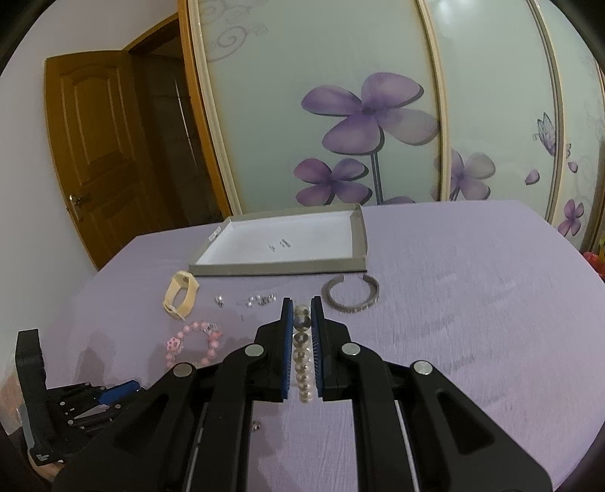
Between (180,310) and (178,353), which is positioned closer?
(178,353)

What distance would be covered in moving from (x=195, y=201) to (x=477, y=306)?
2.47 m

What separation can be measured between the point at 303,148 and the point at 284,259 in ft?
1.73

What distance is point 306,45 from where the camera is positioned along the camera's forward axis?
0.56 m

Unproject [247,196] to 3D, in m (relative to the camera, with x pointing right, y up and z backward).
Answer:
(-0.214, 0.194, -0.886)

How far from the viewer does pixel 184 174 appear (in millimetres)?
2033

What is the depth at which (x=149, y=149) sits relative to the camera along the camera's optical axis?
147.5 centimetres

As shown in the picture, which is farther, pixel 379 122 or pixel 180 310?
pixel 379 122

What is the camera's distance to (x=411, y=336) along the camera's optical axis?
0.707 feet

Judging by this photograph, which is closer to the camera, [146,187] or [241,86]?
[241,86]

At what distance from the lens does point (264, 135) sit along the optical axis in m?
0.75

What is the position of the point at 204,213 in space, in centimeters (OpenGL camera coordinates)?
(-108.2, 36.0, -241.2)

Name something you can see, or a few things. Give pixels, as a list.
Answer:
- white pearl-bead bracelet [302,354]

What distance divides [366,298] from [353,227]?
183mm

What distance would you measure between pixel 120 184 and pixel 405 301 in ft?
5.58

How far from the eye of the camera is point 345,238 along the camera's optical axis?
40.2cm

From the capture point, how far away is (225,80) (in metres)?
0.64

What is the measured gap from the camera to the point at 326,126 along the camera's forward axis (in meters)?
0.71
